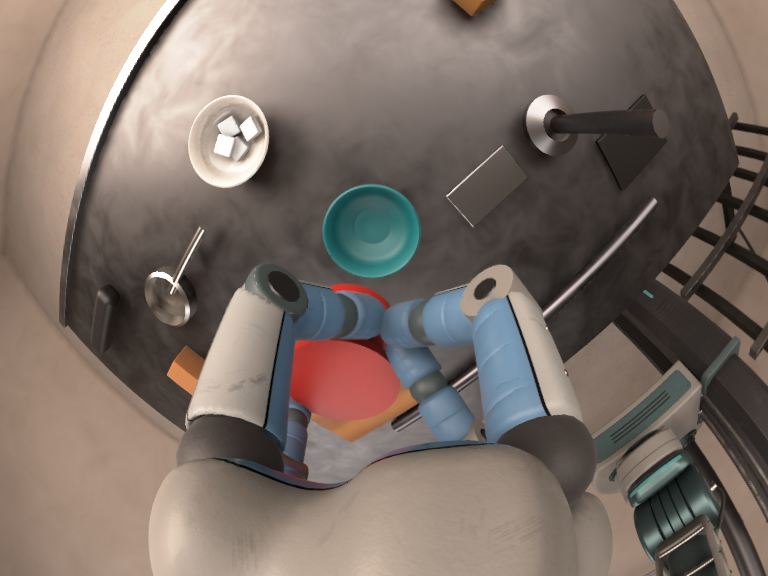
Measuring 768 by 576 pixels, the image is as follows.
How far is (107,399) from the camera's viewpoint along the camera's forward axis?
1.553 meters

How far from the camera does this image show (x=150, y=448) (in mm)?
1621

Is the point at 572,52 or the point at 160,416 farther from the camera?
the point at 160,416

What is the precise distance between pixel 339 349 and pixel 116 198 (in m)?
0.439

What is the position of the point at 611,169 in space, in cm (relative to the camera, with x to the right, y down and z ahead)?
(29.1, -15.2, 28.0)

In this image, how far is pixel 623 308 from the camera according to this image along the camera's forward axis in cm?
37.6

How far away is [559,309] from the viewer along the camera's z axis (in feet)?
1.152

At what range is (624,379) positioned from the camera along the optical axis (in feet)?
5.034

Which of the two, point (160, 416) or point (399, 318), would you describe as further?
point (160, 416)

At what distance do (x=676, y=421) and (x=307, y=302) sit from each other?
66.4 cm

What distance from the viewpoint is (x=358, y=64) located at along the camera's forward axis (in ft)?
0.815

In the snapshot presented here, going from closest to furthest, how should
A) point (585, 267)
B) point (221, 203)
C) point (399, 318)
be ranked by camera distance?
point (399, 318), point (221, 203), point (585, 267)

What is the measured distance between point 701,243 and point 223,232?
2338 mm

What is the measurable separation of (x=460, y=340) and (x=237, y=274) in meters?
0.337

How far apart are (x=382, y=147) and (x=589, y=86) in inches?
10.81

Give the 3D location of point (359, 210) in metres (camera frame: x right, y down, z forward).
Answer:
(-0.026, -0.084, 0.312)

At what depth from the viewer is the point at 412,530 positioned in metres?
0.023

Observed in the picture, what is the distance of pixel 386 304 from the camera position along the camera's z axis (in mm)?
190

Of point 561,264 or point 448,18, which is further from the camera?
point 561,264

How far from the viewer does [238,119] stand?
0.262 m

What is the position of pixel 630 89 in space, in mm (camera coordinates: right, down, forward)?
(327, -263, 232)

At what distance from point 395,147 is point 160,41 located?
0.356 metres

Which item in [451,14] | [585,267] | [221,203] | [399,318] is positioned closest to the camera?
[399,318]
